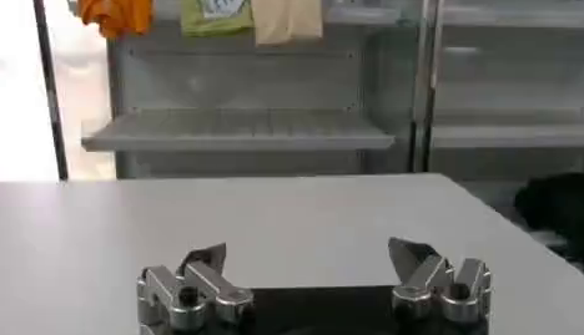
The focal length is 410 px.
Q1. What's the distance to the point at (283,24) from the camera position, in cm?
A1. Its depth is about 112.7 cm.

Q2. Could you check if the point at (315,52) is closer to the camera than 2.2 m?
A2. yes

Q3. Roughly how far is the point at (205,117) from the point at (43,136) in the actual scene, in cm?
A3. 83.5 cm or so.

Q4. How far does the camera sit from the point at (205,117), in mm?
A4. Roughly 1441 mm from the viewpoint.

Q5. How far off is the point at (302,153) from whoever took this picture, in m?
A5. That's 1.590 m.

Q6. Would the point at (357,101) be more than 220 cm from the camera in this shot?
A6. no

